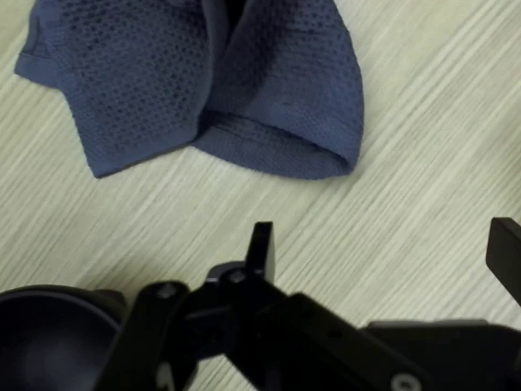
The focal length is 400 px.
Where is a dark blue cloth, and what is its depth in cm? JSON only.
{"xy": [281, 107], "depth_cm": 23.6}
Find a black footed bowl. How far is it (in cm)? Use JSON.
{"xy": [36, 342], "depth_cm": 24.1}
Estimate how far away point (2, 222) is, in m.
0.265
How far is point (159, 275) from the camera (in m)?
0.262
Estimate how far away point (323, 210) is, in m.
0.259
